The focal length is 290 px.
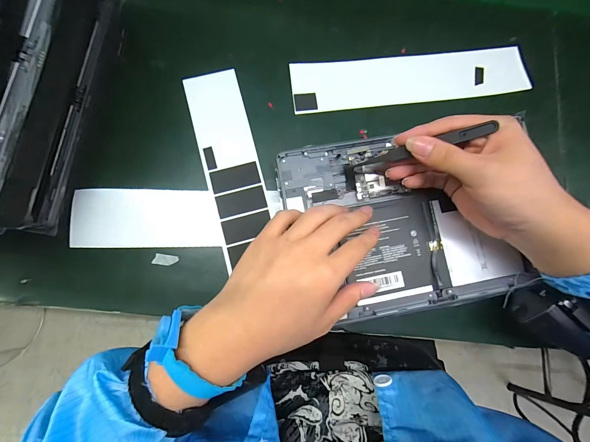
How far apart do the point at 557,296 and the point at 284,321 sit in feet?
0.766

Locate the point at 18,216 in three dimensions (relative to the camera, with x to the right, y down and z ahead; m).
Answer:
(-0.201, -0.003, 0.208)

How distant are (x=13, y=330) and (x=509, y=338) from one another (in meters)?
1.349

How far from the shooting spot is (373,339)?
0.412 m

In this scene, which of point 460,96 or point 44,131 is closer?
point 44,131

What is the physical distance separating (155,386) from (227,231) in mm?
141

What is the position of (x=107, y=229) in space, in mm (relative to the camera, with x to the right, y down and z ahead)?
(-201, 9, 306)

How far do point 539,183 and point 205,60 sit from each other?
334 millimetres

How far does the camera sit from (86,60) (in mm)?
285

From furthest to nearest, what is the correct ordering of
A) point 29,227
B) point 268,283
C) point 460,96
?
point 460,96
point 29,227
point 268,283

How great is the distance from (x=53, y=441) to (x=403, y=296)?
0.292 m

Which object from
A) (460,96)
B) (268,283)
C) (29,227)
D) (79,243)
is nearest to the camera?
(268,283)

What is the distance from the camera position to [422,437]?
0.767 ft

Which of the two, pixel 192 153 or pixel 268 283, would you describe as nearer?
pixel 268 283

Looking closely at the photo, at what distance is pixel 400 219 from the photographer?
27.5cm

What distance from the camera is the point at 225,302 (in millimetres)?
206

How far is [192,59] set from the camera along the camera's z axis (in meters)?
0.318

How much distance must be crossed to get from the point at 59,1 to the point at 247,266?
0.237 m

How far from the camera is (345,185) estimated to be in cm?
27.6

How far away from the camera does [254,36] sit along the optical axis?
1.065 ft

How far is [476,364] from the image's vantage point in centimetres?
94.6

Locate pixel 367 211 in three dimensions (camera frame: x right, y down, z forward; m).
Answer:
(0.066, -0.008, 0.260)
